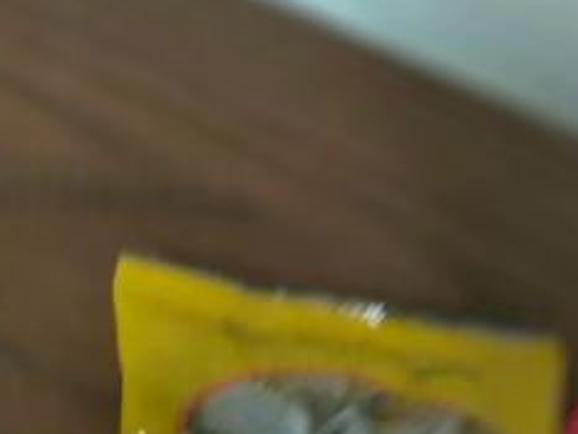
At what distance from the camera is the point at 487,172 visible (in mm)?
241

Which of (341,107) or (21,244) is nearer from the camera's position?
(21,244)

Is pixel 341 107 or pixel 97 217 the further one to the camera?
pixel 341 107

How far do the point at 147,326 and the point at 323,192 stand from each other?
0.235 ft

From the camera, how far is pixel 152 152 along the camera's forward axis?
8.37 inches

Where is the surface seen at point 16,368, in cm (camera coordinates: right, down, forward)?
(-6.1, 3.4, 18.2)

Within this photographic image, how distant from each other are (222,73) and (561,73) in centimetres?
10.8

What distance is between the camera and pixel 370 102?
23.9 centimetres

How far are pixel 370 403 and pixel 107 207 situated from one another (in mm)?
82

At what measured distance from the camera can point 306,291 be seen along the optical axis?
20.9 cm

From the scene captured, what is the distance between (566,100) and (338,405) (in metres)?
0.144

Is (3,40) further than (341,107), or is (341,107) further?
(341,107)

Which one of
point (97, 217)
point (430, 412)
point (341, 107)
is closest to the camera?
point (430, 412)

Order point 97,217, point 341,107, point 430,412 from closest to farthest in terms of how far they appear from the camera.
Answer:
point 430,412 → point 97,217 → point 341,107

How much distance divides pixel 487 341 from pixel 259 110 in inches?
3.48

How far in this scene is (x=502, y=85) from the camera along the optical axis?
261mm

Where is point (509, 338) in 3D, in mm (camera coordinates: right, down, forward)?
(57, 31, 204)

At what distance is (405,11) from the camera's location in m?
0.251

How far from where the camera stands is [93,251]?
19.8 centimetres

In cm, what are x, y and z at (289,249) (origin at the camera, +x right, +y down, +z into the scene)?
(0.0, 0.9, 21.2)

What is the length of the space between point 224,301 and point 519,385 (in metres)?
0.076

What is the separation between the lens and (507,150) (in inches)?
9.69

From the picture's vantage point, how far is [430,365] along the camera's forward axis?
186 millimetres
